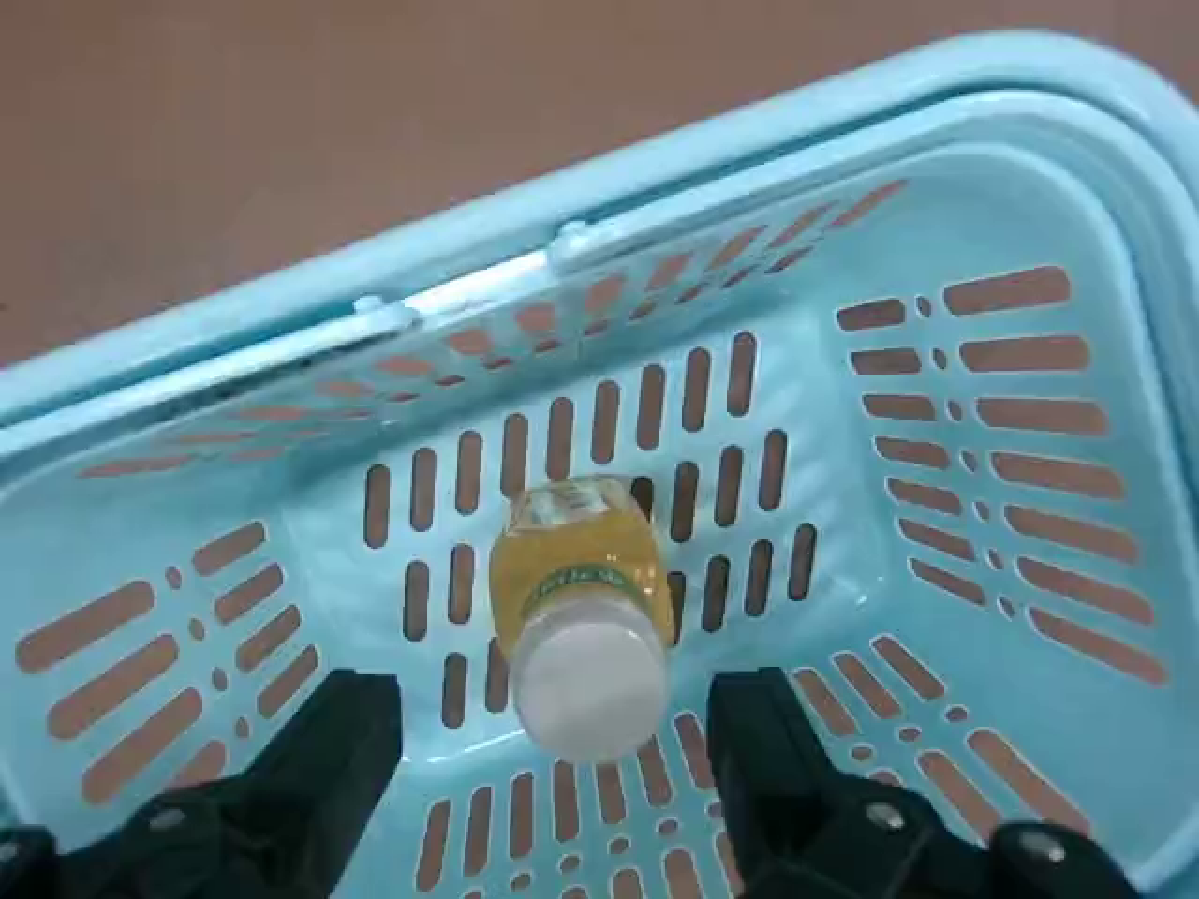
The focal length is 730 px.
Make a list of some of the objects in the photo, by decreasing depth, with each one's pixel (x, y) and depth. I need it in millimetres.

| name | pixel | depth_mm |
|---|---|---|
| light blue plastic basket | [898, 362] | 278 |
| yellow bottle | [581, 607] | 186 |

